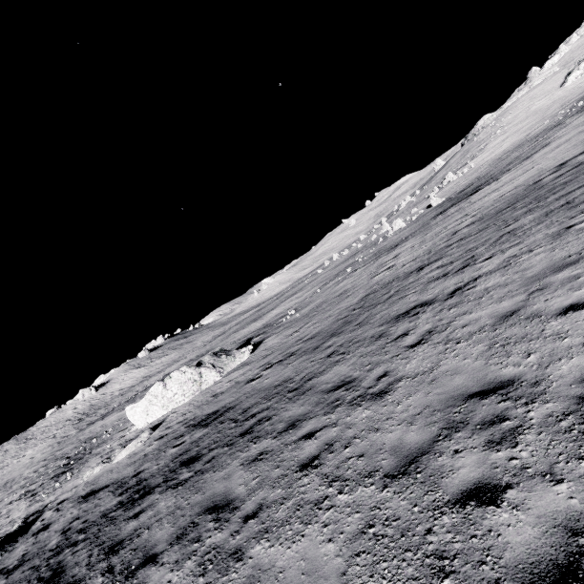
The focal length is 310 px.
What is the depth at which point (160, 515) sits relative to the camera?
7636 millimetres

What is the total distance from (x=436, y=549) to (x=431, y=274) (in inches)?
435

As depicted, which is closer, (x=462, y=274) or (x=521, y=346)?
(x=521, y=346)

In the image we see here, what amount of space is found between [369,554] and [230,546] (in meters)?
2.76

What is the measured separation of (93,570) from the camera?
7.04 m

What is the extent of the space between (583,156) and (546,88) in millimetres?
70992

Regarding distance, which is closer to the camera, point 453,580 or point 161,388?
point 453,580

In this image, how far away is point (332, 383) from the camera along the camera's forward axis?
9.09m

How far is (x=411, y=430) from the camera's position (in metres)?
5.16

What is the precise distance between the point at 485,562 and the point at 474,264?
9.66 meters

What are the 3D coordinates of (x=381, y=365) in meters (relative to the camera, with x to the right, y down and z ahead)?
(2.38, 1.99, 8.16)

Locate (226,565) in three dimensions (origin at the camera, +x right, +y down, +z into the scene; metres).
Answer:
(-1.04, 4.34, 4.76)

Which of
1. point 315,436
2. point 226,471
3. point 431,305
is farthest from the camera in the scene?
point 431,305

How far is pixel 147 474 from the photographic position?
11.4 metres

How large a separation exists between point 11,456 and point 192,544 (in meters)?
73.8

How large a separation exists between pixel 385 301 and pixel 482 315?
6299 millimetres

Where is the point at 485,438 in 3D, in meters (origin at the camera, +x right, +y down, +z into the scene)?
(2.64, 2.01, 4.17)

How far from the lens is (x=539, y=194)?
13.7 meters

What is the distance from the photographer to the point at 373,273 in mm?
22519

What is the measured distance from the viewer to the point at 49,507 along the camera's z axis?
15.6 meters

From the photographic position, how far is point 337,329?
14.3 meters

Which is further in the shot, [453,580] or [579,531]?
[453,580]

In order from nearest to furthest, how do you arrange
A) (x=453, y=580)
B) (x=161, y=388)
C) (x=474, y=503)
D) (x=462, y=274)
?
(x=453, y=580) → (x=474, y=503) → (x=462, y=274) → (x=161, y=388)
